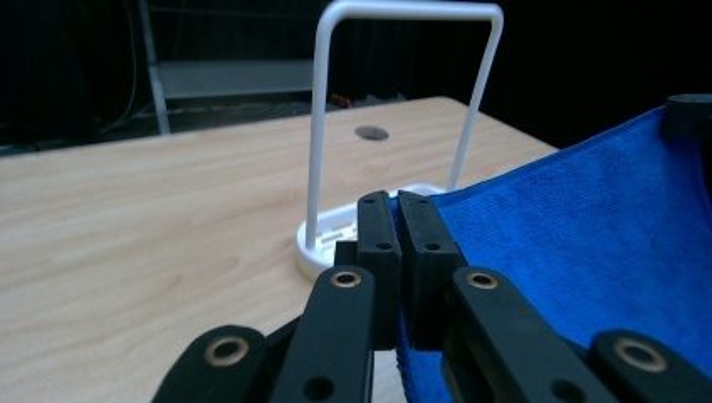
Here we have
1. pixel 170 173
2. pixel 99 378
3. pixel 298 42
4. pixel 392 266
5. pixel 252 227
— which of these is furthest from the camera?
pixel 298 42

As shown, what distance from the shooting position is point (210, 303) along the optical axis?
0.257 meters

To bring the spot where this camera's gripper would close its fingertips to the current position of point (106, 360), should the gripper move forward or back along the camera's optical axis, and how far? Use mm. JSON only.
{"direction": "forward", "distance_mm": 101}

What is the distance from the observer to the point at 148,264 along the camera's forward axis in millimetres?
277

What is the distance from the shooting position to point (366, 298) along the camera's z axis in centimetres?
6.5

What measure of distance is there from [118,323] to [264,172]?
0.211m

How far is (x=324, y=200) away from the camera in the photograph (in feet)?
1.236

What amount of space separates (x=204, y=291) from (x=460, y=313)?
241mm

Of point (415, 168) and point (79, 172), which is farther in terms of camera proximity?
point (415, 168)

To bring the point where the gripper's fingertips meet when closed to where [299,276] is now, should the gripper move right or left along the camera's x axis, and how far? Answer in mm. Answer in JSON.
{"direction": "left", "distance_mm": 54}

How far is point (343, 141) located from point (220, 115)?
67.99 inches

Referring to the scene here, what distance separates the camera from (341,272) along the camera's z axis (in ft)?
0.235

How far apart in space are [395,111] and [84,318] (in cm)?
50.0

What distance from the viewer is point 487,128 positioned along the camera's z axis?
1.970ft

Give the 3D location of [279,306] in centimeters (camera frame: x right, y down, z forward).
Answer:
(-5.5, 7.5, 26.3)

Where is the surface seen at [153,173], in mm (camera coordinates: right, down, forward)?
(-210, -29, 376)

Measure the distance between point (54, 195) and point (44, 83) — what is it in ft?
4.251

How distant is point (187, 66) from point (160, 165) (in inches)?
52.15

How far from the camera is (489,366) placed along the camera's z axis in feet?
0.184

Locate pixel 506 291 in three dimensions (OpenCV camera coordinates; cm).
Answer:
(2.7, 1.6, 6.6)

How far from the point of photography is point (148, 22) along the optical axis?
4.330 feet

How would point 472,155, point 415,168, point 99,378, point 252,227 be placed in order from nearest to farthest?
point 99,378, point 252,227, point 415,168, point 472,155

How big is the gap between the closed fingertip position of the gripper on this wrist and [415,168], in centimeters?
35.0

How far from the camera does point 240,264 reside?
0.290 m

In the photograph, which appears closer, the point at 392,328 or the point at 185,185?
the point at 392,328

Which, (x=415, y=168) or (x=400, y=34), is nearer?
(x=415, y=168)

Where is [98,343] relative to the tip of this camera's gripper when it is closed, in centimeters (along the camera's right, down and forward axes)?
(-16.8, 8.0, 10.9)
